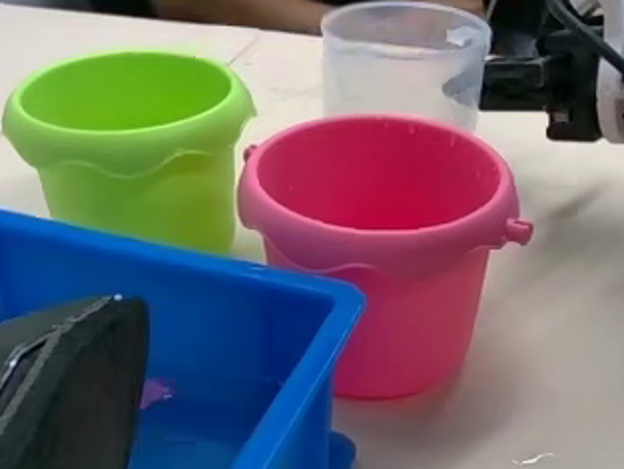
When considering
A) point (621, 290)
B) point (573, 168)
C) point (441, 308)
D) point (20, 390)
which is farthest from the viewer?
point (573, 168)

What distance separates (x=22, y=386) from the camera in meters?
0.069

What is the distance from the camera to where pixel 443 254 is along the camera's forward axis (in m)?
0.296

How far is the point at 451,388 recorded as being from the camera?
1.160ft

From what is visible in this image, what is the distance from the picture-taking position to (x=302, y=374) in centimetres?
24.6

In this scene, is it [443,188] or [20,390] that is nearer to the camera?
[20,390]

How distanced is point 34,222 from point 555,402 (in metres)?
0.239

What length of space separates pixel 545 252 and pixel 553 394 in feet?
0.397

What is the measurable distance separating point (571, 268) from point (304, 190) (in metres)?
0.167

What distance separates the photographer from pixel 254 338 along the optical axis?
0.311 meters

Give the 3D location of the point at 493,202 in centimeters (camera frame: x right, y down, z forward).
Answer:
(7.3, -1.3, 31.1)

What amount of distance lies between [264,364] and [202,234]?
0.108 meters

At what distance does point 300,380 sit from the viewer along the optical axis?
244mm

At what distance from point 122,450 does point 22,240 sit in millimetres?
263

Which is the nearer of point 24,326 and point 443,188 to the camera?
point 24,326

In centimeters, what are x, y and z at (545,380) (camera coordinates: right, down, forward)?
(11.0, 6.9, 35.8)

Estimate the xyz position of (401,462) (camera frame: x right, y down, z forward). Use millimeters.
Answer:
(37, 94, 316)

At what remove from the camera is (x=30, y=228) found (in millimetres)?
329

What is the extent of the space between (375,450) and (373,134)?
0.153 metres

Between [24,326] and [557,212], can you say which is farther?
[557,212]

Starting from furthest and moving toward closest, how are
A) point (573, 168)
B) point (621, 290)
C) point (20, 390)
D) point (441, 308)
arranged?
point (573, 168) → point (621, 290) → point (441, 308) → point (20, 390)

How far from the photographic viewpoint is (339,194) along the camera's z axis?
392 millimetres

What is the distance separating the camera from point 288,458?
0.247m
